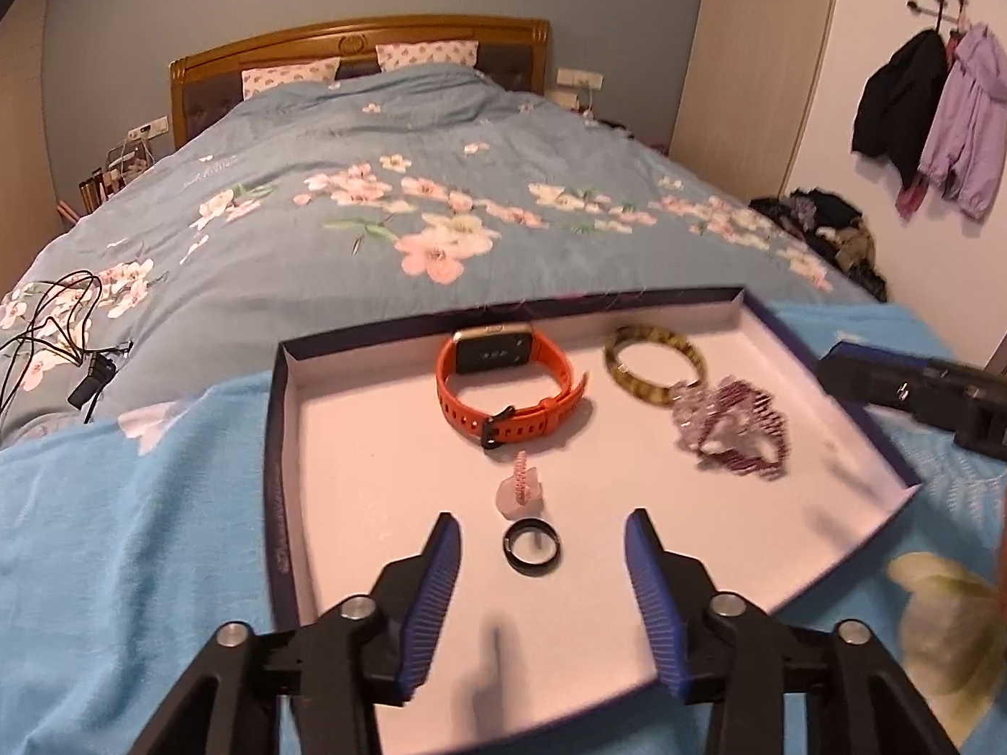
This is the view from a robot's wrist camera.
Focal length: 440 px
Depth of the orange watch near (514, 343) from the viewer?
8.8in

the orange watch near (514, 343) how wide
2.7in

